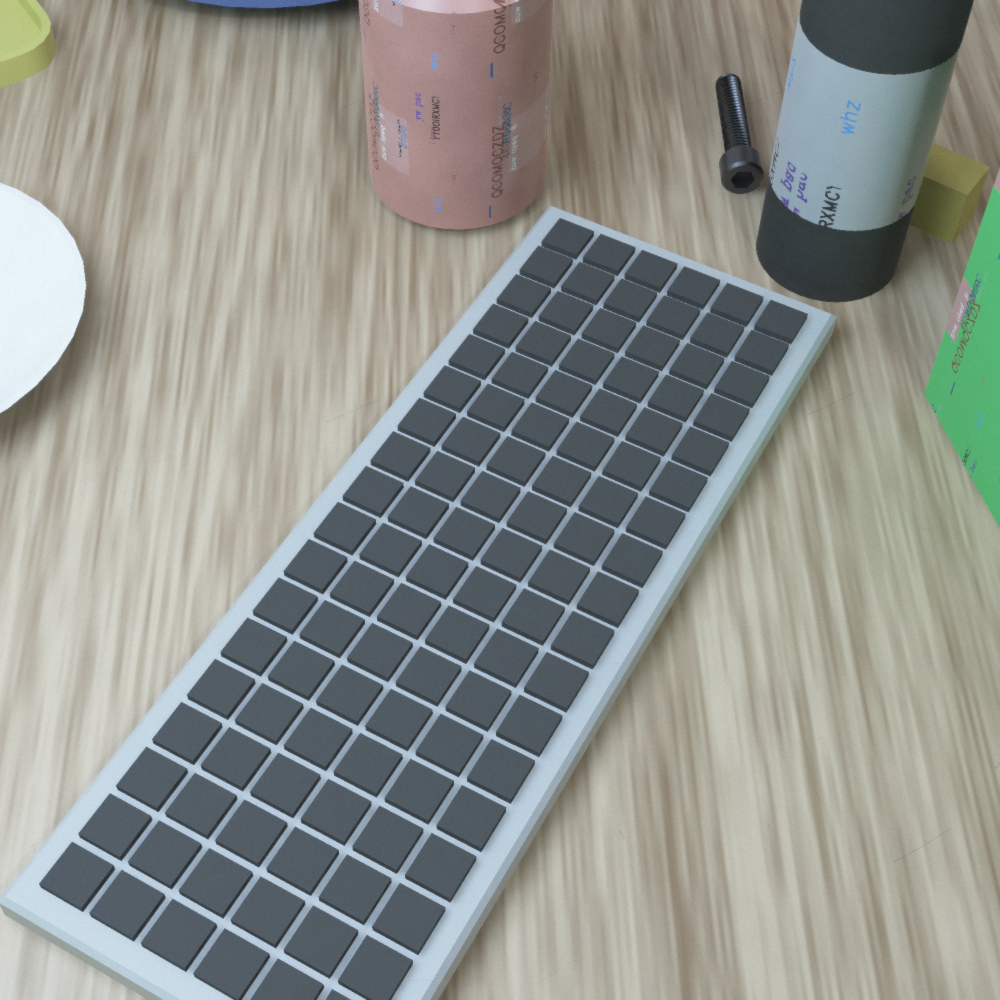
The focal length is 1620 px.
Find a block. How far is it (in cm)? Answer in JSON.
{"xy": [948, 193], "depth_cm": 67.5}
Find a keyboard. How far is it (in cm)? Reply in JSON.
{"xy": [430, 639], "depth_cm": 54.6}
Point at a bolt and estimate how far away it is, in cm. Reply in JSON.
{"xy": [736, 139], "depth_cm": 70.9}
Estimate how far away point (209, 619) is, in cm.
57.0
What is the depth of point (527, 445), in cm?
59.9
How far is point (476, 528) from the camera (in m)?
0.575
